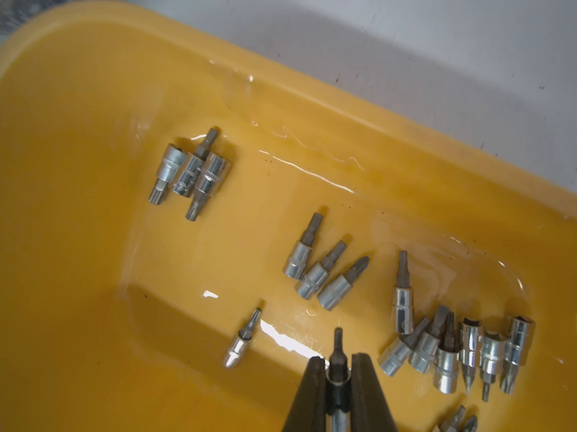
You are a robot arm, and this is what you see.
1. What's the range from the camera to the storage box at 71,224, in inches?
About 5.1in.
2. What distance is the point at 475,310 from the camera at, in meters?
That's 0.118m.
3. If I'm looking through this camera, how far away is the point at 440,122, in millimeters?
It's roughly 123mm from the lens.
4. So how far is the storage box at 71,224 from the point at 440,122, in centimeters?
Around 19.2cm.
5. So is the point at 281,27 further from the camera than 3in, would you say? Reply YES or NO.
YES
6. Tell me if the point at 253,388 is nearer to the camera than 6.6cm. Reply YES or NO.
NO
